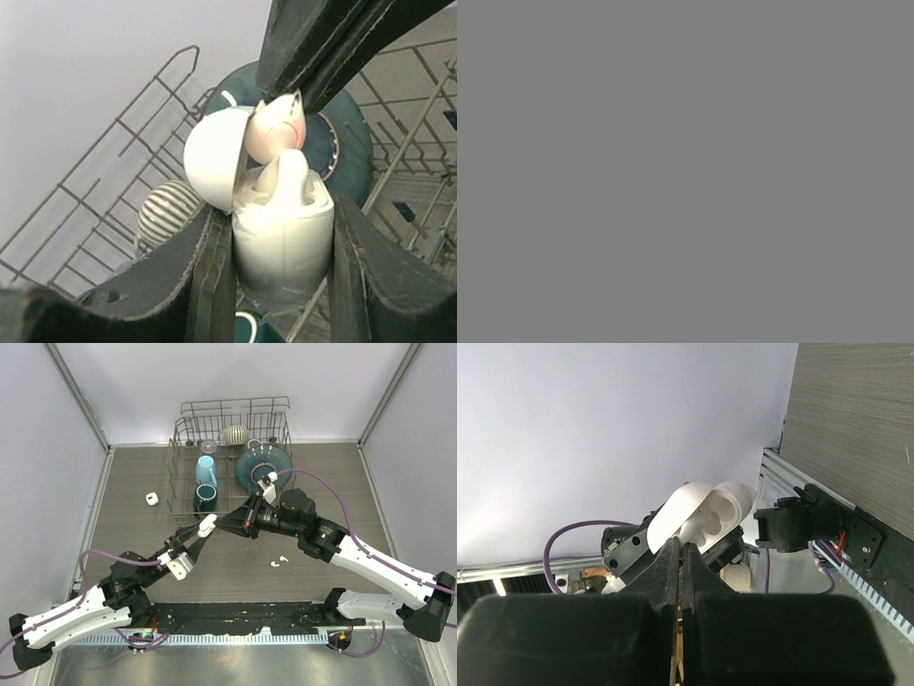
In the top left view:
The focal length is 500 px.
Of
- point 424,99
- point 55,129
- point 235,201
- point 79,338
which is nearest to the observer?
point 79,338

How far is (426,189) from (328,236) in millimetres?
469

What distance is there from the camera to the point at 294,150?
130mm

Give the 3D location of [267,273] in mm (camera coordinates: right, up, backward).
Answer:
(9, -23, -116)

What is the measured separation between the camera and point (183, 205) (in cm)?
70.8

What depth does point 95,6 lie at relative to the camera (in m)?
0.732

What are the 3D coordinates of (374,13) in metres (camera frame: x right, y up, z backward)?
(0.040, 0.043, -0.131)

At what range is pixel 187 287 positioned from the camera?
0.262 feet

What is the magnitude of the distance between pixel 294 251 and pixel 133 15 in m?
0.712

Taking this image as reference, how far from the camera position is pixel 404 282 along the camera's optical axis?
3.04 inches

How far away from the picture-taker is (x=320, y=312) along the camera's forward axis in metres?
0.525

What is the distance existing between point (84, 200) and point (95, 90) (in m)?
0.157

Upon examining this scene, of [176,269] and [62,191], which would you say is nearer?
[176,269]

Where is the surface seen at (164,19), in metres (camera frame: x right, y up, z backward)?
(-0.098, 0.236, -0.786)

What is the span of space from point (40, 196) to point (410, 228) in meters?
0.484

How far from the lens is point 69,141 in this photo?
72.8cm

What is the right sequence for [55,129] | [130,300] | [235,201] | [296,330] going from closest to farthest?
[130,300]
[235,201]
[296,330]
[55,129]

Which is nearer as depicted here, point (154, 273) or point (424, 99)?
point (154, 273)

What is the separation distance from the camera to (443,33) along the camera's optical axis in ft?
2.482

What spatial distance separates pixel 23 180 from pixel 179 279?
2.202 feet

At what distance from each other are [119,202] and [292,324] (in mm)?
338

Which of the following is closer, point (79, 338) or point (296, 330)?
point (79, 338)

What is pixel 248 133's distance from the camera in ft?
0.437
